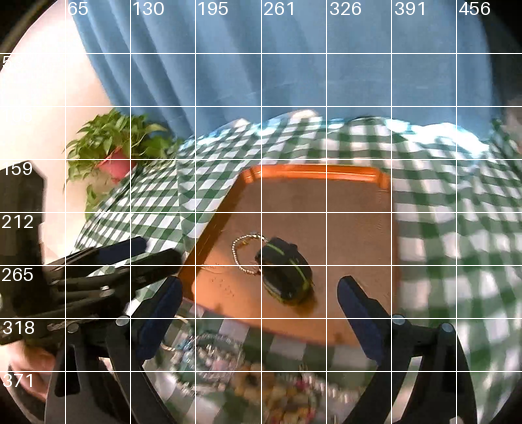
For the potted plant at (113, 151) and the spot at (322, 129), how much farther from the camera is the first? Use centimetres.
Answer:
8.7
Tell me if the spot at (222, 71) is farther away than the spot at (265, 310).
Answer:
Yes.
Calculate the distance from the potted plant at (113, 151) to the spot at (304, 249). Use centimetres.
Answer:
65.5
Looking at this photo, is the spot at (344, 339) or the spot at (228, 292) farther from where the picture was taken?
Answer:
spot at (228, 292)
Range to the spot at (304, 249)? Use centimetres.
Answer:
22.8
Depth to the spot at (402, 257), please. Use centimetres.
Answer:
17.5
